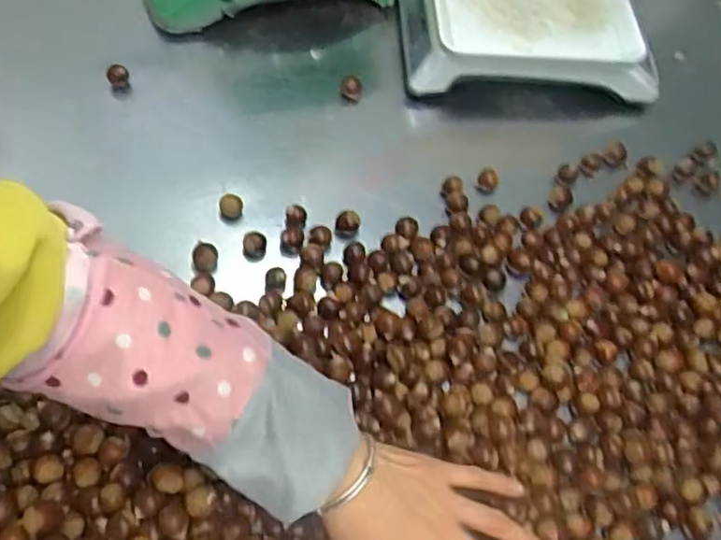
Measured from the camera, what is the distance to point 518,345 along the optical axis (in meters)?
0.60

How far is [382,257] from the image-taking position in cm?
61.3

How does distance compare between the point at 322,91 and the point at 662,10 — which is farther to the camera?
the point at 662,10

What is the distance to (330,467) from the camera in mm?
397

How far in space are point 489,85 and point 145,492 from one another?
0.56 metres

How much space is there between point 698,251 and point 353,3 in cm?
46.6

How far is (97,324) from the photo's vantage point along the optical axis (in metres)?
0.34

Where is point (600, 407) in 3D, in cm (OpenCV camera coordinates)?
(20.5, 11.8, 57.4)

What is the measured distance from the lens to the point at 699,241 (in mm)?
665

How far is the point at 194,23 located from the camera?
2.349 ft

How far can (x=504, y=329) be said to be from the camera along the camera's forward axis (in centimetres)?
60.2

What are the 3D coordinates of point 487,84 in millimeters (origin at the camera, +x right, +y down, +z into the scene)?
(142, -209, 746)

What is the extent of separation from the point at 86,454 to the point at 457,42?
1.620ft

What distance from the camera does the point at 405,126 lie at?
0.75 m

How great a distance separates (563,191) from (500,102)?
0.14 metres

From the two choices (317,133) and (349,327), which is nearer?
(349,327)

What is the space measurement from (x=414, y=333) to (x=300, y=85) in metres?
0.32

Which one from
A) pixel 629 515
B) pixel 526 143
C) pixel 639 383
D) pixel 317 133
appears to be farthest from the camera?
pixel 526 143

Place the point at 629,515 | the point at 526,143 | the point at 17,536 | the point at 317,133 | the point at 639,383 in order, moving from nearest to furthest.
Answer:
the point at 17,536 < the point at 629,515 < the point at 639,383 < the point at 317,133 < the point at 526,143

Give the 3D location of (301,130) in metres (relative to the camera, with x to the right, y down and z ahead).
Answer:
(-0.065, -0.152, 0.708)

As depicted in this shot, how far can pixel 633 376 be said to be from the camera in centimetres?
59.8

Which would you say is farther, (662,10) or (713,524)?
(662,10)

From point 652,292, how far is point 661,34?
491mm
